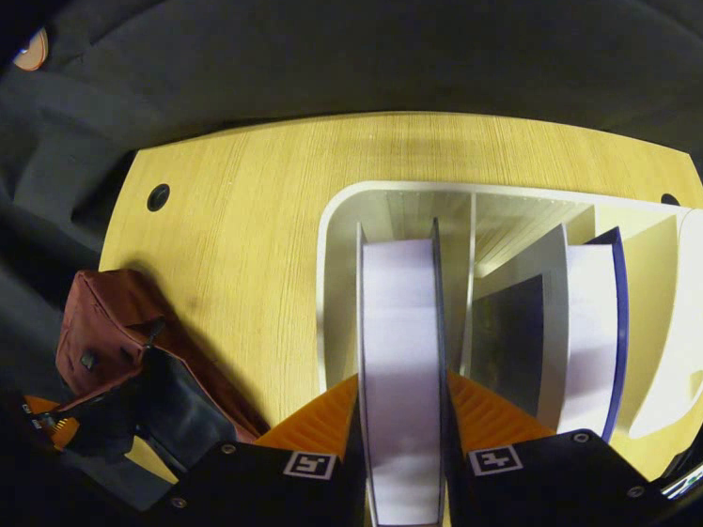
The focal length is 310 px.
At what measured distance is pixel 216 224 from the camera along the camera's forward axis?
390 millimetres

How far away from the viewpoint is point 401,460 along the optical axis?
10.1cm

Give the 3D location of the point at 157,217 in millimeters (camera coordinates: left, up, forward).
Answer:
(323, 78, 416)

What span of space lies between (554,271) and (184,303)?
16.78 inches

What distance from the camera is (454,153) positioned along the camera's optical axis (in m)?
0.352

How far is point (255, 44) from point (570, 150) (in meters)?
0.430

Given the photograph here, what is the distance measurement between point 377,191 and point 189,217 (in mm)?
352

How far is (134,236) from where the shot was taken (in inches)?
16.73

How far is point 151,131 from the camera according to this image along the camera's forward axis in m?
0.350

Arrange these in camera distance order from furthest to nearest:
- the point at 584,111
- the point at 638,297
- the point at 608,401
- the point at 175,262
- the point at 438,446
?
the point at 175,262 → the point at 584,111 → the point at 638,297 → the point at 438,446 → the point at 608,401

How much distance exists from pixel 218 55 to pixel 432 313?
11.88 inches

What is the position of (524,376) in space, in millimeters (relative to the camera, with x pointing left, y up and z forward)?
(-82, -65, 120)

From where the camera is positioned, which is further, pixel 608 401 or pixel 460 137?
pixel 460 137

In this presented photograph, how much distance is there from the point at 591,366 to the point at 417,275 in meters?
0.087

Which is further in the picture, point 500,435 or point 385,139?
point 385,139

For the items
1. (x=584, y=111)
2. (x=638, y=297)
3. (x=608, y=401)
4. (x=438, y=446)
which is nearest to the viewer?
(x=608, y=401)

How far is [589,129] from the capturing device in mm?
317

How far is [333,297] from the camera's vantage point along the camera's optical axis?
0.187 meters

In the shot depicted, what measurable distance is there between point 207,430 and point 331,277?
33.8cm

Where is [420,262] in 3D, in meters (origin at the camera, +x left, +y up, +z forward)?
(-0.031, 0.000, 0.133)

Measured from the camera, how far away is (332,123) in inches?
15.01

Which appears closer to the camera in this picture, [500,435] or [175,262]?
[500,435]

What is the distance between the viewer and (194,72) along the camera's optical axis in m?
0.218
